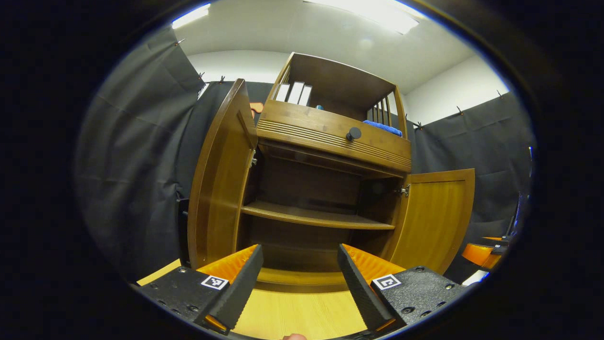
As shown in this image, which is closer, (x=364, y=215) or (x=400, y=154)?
(x=400, y=154)

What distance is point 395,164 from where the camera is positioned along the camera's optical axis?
0.447 metres

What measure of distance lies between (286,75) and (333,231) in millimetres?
956

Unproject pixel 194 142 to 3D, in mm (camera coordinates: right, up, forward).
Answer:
(-722, 213, 826)

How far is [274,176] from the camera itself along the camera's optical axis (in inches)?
29.23

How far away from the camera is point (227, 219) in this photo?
0.876ft

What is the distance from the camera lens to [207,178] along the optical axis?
0.474 ft

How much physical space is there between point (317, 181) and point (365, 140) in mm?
394

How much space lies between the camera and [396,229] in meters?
0.433

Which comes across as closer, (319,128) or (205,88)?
(319,128)

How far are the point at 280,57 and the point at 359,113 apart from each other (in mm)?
1530

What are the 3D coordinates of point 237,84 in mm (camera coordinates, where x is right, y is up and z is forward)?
(-81, 121, 150)

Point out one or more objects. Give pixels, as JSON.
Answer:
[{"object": "pale wood floor panel", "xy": [293, 318]}]

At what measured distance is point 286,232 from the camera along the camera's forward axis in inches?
29.70

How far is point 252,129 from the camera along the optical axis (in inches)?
12.26

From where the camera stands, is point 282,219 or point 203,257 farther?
point 282,219

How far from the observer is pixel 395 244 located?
410 mm

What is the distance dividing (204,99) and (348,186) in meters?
1.236
